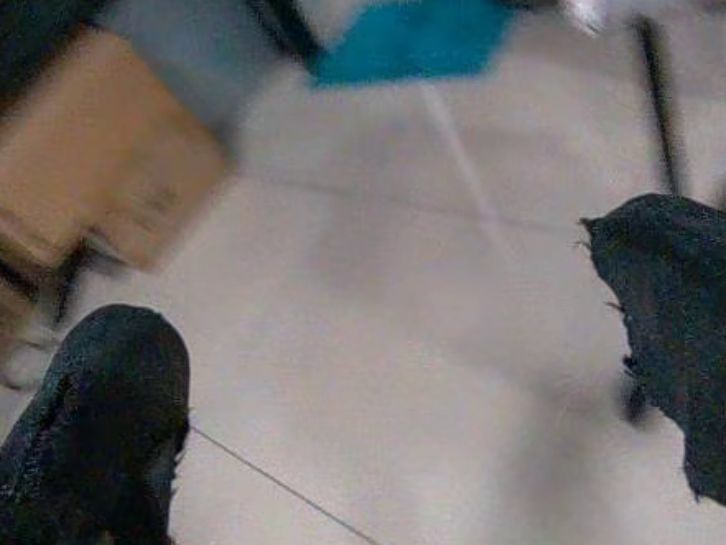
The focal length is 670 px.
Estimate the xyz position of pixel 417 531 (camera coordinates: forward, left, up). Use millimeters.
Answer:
(865, -68, -325)

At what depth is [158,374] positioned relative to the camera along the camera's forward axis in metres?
0.086

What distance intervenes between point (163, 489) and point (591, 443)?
33.13 inches

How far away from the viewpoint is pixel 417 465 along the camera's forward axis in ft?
2.997

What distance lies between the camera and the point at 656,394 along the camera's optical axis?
102mm

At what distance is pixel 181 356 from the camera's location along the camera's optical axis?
103mm

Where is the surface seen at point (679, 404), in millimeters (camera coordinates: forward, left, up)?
(95, -44, -18)

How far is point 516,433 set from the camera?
886 millimetres

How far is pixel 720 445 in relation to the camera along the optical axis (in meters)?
0.082

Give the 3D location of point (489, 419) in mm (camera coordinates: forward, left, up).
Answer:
(908, -169, -194)

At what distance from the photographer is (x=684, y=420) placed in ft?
0.314

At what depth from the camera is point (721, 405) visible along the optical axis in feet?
0.253

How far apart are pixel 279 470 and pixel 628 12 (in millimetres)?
779

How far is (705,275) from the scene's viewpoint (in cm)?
7.5
